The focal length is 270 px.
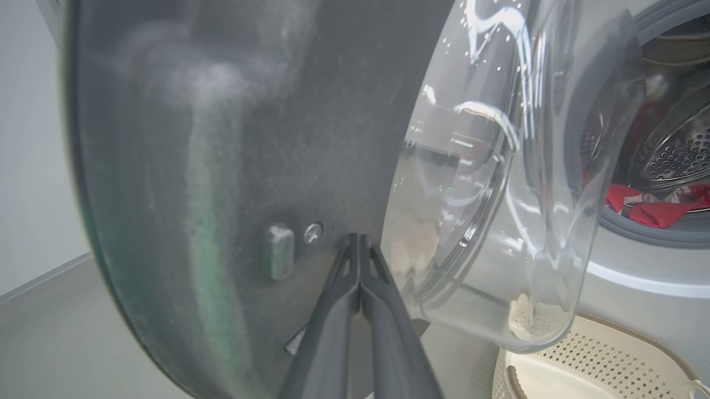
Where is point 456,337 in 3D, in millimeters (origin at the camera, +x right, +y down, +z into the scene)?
(183, 266, 490)

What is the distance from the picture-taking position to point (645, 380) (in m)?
0.376

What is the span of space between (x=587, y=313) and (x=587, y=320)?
0.041 ft

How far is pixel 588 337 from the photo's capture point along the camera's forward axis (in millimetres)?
408

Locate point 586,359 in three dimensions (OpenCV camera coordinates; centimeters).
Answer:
(37.8, 27.5, 42.4)

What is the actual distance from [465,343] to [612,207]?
12.64 inches

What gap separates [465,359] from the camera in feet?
1.516

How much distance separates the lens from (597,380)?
0.421 meters

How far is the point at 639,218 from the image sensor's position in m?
0.324

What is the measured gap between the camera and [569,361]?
1.434 ft

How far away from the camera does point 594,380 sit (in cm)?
42.3

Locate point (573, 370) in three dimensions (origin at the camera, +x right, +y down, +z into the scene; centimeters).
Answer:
(36.6, 30.1, 43.6)

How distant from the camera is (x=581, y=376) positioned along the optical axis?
0.432 meters

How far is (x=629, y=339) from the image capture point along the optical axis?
37.8cm
